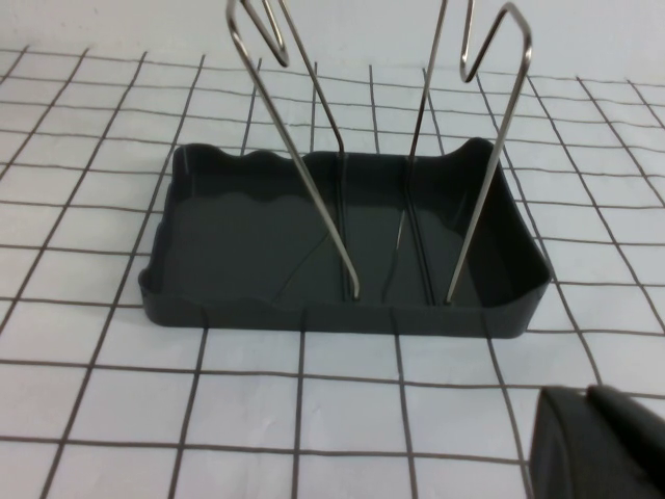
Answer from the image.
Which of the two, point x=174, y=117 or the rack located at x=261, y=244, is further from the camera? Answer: Between point x=174, y=117 and the rack located at x=261, y=244, the more distant from the lens is point x=174, y=117.
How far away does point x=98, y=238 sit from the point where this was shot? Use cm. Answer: Looking through the camera, point x=98, y=238 is about 36.8 cm away.
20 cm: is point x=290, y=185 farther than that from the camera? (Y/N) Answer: Y.
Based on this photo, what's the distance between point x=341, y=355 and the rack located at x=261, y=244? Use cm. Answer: As the crow flies, point x=341, y=355 to the rack located at x=261, y=244 is 9.4 cm.
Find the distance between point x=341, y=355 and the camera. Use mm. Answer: In camera coordinates, point x=341, y=355 has a depth of 319 mm.
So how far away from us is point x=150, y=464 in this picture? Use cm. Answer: The depth of point x=150, y=464 is 26.7 cm.
